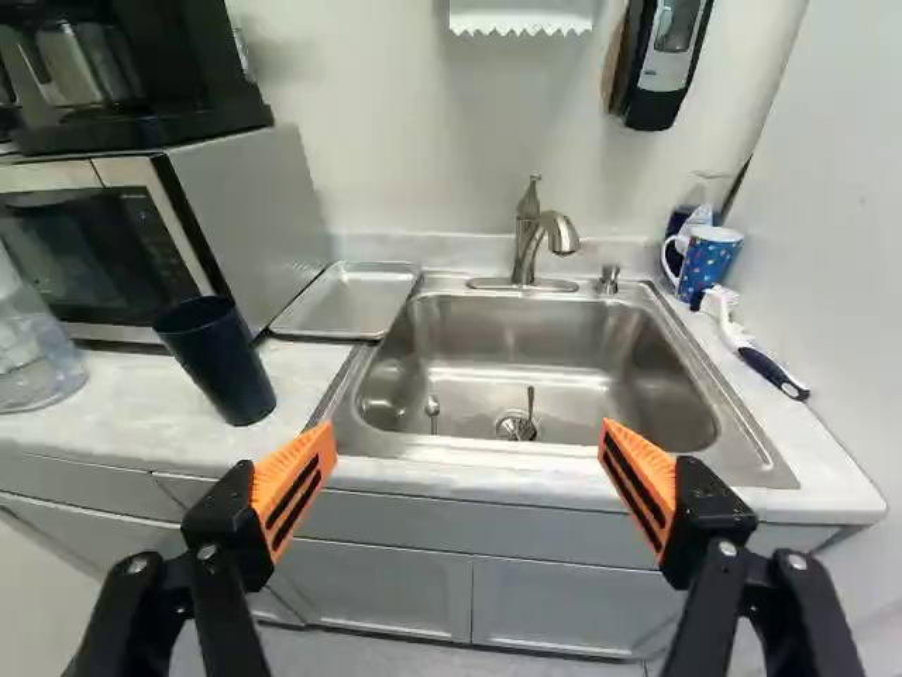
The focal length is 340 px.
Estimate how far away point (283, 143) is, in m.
0.638
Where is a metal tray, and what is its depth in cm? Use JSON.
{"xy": [353, 303], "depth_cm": 74.3}
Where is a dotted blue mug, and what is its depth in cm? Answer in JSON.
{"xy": [712, 247], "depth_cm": 65.2}
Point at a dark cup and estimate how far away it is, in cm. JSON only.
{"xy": [205, 334], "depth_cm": 38.0}
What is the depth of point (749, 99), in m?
0.630
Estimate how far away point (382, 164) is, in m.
0.771
